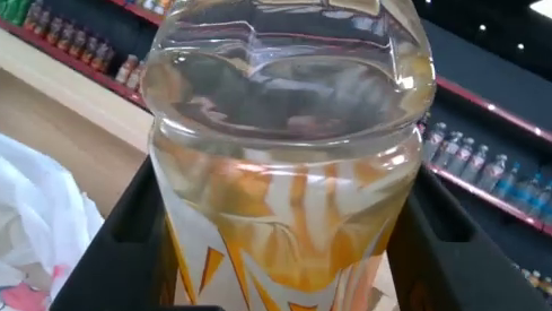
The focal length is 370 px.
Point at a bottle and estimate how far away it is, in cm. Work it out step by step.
Position in the image: (475, 163)
Edge pixels: (466, 181), (485, 144)
Apparent size = √((485 - 466)² + (181 - 144)²) = 42 px
Actual size ≈ 22.2 cm
Depth = focal length · actual size / apparent size = 370 · 22.2 / 42 = 195.6 cm
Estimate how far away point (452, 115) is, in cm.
226.0
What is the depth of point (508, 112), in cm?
217.3
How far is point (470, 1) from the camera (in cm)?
218.6
